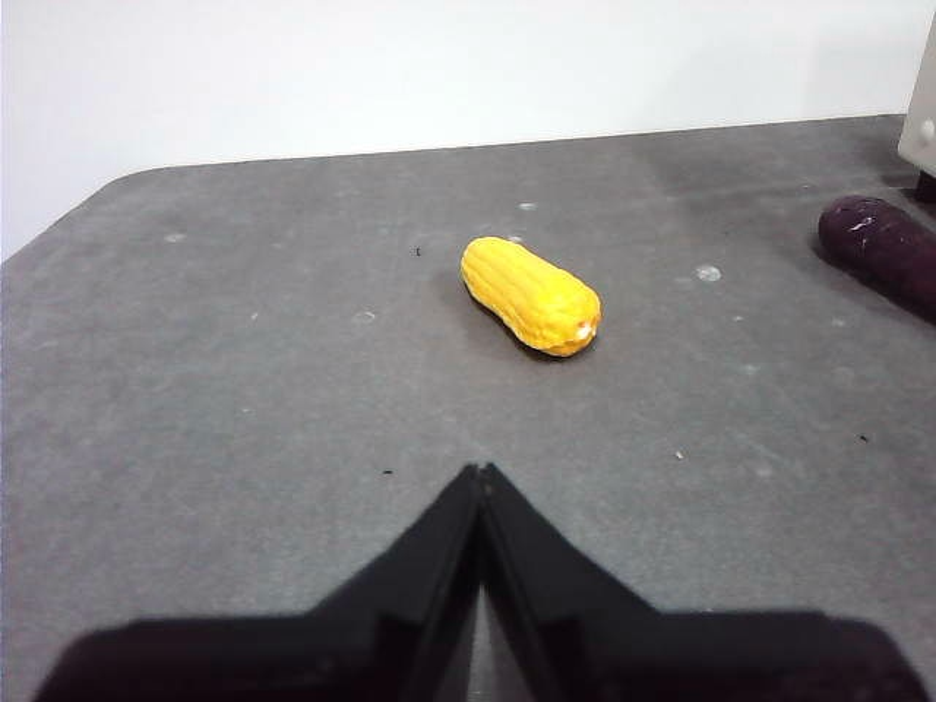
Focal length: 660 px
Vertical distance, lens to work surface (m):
0.212
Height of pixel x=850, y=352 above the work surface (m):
0.000
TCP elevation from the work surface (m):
0.120
